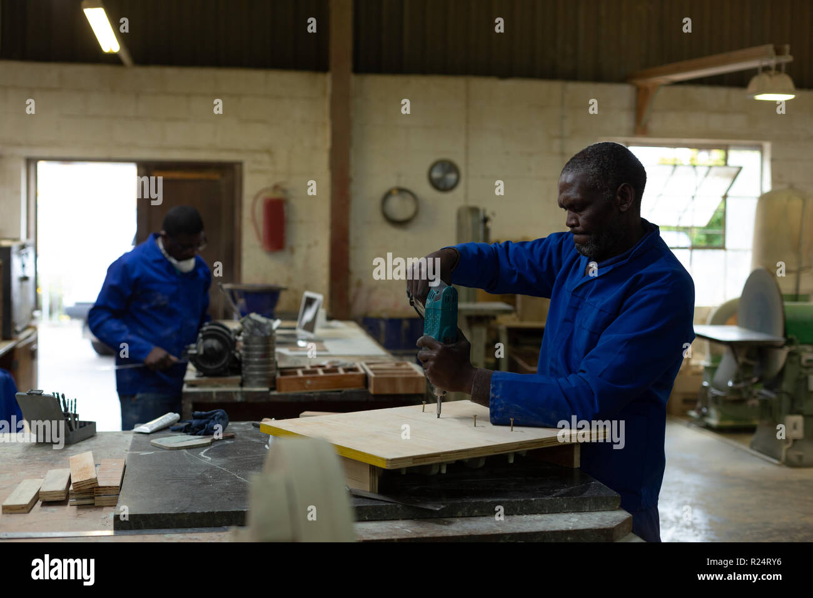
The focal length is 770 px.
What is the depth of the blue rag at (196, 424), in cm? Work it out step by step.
Endpoints: (170, 428), (228, 421)
Real span ≈ 16.3 cm
Apparent span = √((228 − 170)² + (428 − 421)²) = 58 px
Depth = focal length × real span / apparent span = 770 × 16.3 / 58 = 216.4 cm
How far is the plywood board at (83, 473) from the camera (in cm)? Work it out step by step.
Endpoints: (84, 452), (84, 491)
Real span ≈ 8.5 cm
Apparent span = 491 − 452 = 39 px
Depth = focal length × real span / apparent span = 770 × 8.5 / 39 = 167.8 cm
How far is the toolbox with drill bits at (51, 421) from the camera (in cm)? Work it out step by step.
Endpoints: (22, 414), (96, 424)
Real span ≈ 20.0 cm
Apparent span = √((96 − 22)² + (424 − 414)²) = 75 px
Depth = focal length × real span / apparent span = 770 × 20.0 / 75 = 205.3 cm
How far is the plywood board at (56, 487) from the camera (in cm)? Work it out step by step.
Endpoints: (55, 469), (54, 502)
Real span ≈ 7.1 cm
Apparent span = √((55 − 54)² + (502 − 469)²) = 33 px
Depth = focal length × real span / apparent span = 770 × 7.1 / 33 = 165.7 cm
